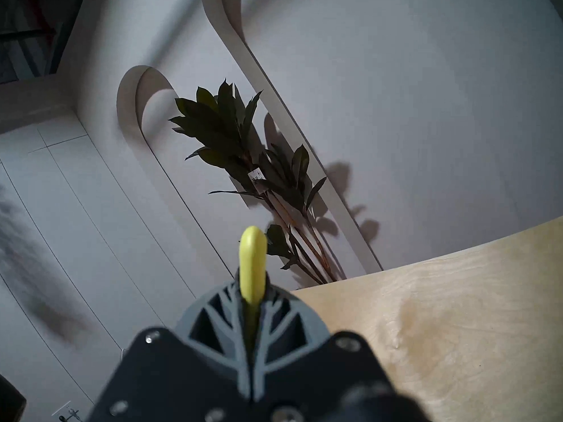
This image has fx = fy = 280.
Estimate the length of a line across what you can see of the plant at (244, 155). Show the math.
Actual size ≈ 107.8 cm
Edges: (196, 96), (326, 255)
Apparent size = √((326 − 196)² + (255 − 96)²) = 205 px
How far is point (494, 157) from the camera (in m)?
1.07
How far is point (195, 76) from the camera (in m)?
1.60
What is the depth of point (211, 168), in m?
2.07
